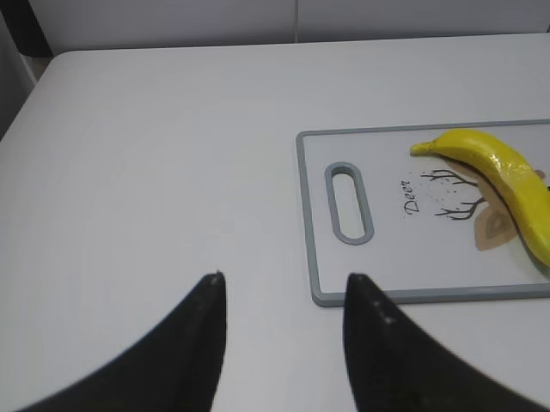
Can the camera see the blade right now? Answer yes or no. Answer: No
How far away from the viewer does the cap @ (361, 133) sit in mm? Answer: Not found
